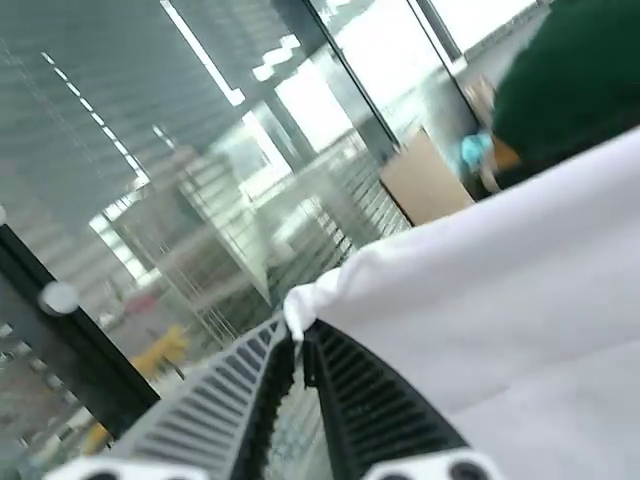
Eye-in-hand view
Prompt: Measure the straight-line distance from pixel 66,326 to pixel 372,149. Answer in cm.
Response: 107.7 cm

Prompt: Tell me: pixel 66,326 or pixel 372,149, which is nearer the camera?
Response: pixel 66,326

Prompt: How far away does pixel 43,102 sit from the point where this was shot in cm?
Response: 58.8 cm

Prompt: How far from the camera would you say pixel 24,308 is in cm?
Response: 43.2 cm

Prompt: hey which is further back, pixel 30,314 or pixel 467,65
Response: pixel 467,65

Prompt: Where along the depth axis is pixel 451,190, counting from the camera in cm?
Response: 139.4 cm

